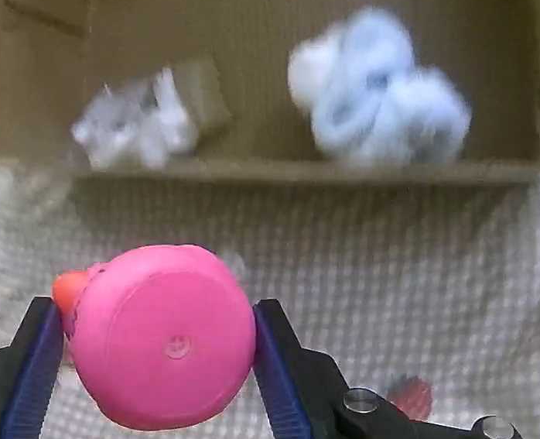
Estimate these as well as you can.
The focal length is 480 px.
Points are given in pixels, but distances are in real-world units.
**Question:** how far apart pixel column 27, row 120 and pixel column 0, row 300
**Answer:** 12.0 centimetres

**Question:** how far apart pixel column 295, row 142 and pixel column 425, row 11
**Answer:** 10.5 centimetres

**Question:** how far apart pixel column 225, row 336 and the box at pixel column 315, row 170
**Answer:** 8.6 centimetres

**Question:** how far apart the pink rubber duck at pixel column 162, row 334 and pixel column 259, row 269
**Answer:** 13.8 centimetres

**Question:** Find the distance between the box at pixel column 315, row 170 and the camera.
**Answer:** 17.1 centimetres

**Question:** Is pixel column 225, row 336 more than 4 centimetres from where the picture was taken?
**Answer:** Yes

